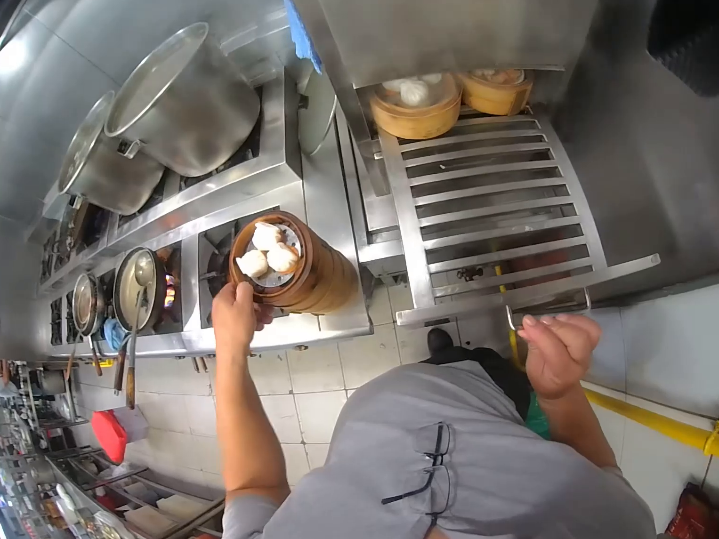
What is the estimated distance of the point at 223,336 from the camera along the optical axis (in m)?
0.361

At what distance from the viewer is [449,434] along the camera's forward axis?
267 mm

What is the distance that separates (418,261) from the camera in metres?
0.377

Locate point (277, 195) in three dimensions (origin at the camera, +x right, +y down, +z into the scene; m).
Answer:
(-0.230, -0.211, 0.783)

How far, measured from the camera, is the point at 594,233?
0.327 m

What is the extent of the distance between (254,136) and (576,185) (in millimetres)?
770

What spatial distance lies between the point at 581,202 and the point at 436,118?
258 millimetres

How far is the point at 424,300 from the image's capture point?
0.360m

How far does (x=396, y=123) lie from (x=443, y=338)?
45.45 inches

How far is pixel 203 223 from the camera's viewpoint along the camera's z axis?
2.797 ft

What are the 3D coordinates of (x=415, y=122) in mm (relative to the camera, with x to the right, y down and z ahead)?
(80, -208, 369)

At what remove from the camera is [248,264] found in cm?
42.4

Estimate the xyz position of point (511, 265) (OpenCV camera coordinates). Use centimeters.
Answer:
(19.8, -0.5, 34.2)

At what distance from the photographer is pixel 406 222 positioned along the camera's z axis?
15.34 inches

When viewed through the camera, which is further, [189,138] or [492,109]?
[189,138]

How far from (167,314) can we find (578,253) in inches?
43.51

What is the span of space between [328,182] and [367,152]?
0.324m

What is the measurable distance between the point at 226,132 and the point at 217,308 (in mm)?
577

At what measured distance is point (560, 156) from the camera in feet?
1.190
